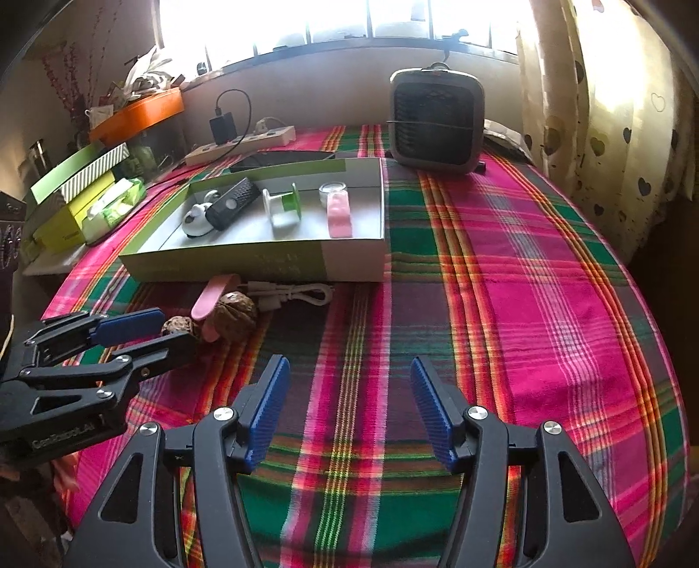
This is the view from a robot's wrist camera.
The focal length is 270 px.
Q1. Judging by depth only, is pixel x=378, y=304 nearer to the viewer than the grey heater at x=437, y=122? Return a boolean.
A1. true

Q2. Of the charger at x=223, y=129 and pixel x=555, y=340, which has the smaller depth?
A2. pixel x=555, y=340

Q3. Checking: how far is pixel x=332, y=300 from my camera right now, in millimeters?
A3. about 174 mm

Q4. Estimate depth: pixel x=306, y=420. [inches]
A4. about 4.8 in

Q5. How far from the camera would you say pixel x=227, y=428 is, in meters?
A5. about 0.068 m

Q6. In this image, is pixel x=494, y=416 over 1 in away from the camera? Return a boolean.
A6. true

